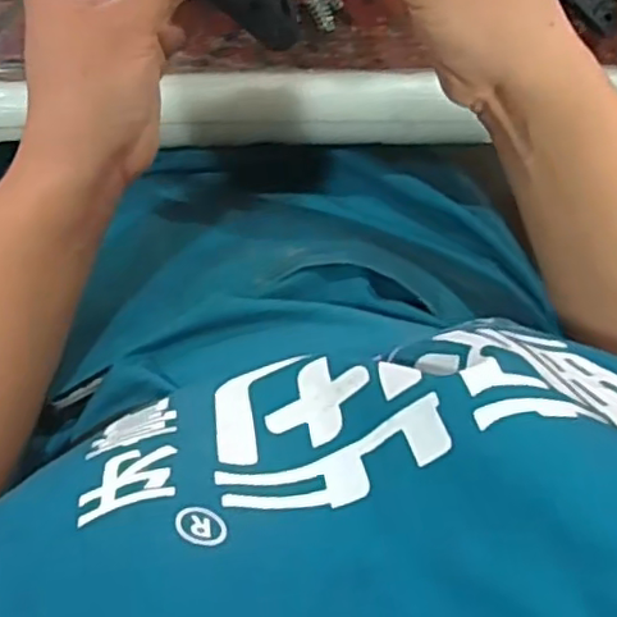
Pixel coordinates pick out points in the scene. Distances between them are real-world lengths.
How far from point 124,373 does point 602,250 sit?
8.34 inches

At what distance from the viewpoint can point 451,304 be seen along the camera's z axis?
0.37 meters

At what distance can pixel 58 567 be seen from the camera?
18.5 centimetres

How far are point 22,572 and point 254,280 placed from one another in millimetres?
190

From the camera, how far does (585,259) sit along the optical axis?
0.34 metres

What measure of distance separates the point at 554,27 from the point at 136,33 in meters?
0.17

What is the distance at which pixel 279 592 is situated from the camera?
0.18 meters

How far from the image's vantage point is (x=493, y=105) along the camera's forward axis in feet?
1.06

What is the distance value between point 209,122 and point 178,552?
301 millimetres

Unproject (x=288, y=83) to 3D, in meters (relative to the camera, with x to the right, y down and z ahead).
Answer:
(-0.013, -0.136, 0.428)

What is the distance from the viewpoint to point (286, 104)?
0.43 meters

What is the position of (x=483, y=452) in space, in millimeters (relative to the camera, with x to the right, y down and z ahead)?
(41, 34, 193)

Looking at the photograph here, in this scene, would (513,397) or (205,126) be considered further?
(205,126)

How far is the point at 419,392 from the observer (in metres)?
0.21

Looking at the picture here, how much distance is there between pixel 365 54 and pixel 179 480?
323mm

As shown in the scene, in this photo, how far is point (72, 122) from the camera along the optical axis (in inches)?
10.78

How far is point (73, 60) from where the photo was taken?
0.881ft

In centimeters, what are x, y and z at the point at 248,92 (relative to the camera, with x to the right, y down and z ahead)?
(-3.6, -13.0, 42.5)
